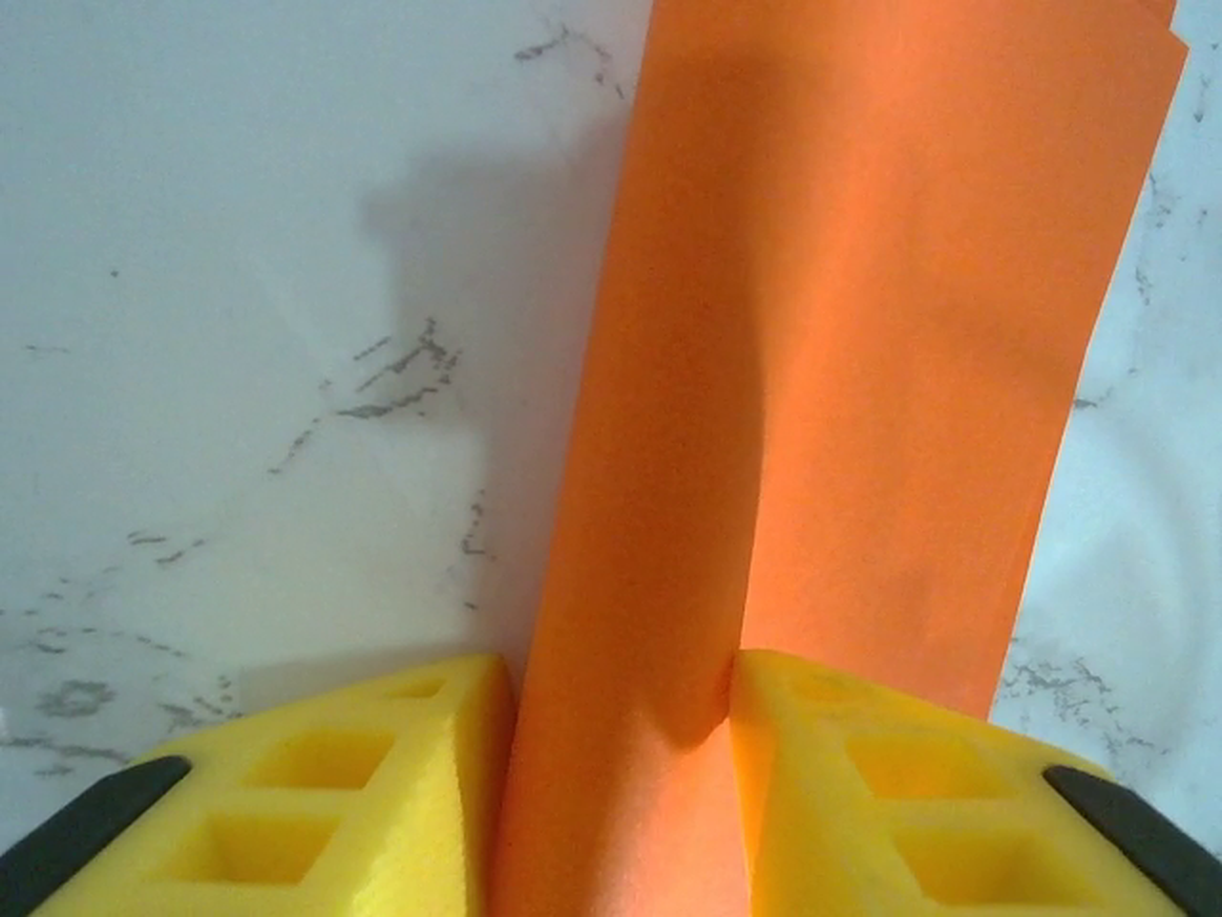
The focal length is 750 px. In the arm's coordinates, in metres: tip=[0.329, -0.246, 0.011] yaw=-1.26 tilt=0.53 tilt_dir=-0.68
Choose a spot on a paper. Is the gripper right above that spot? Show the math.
Paper: at (860, 344)
Where the gripper would land: (616, 688)
Offset right in the picture ≈ 0.036 m
Offset up in the picture ≈ 0.042 m
Picture right, in the arm's axes = (cos(yaw), sin(yaw)) = (cos(-1.26), sin(-1.26)) = (0.306, -0.952)
Picture up, in the arm's axes = (-sin(yaw), cos(yaw)) = (0.952, 0.306)
Move = offset right * picture right + offset up * picture up = 0.036 * (0.306, -0.952) + 0.042 * (0.952, 0.306) = (0.051, -0.021) m
Target = tip + move = (0.329, -0.246) + (0.051, -0.021) = (0.380, -0.267) m
Distance to move = sqrt(0.051^2 + (-0.021)^2) = 0.055 m
Lined up (within 0.02 m)? 0.055 >= 0.02, so no
